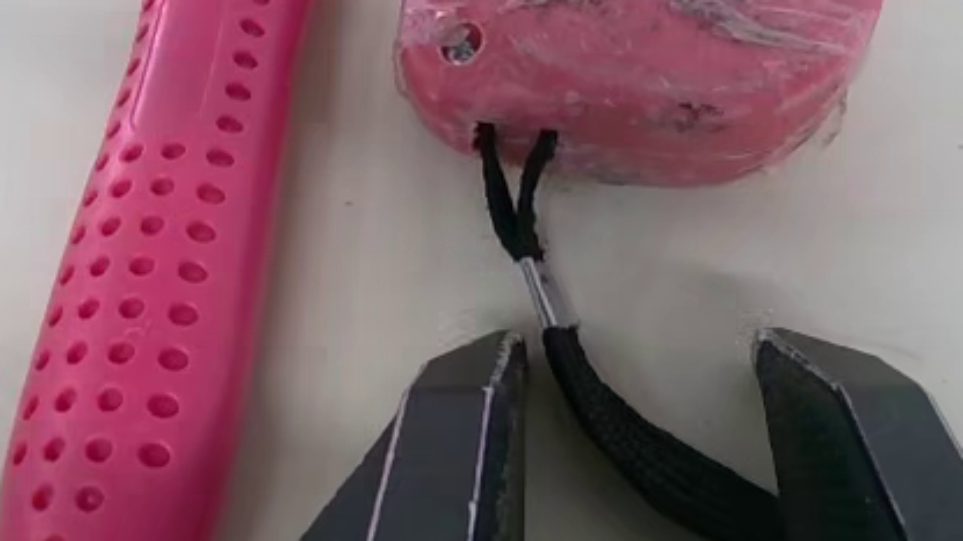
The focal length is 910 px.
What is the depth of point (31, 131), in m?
0.11
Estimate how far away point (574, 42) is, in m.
0.10
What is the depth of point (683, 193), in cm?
11.2
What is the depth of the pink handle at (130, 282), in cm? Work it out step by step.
Actual span: about 2.0 cm
Opposite edges: (61, 266), (255, 311)
Span in the image = sqrt((255 - 61)^2 + (311 - 266)^2) = 199 px
Depth = focal length * actual span / span in the image = 910 * 2.0 / 199 = 9.1 cm
